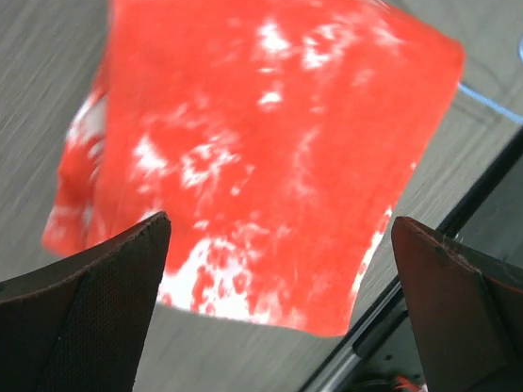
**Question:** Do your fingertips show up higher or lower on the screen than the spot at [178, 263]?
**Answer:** higher

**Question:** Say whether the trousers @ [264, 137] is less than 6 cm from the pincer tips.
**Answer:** no

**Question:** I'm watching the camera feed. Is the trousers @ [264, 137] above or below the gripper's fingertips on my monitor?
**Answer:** above

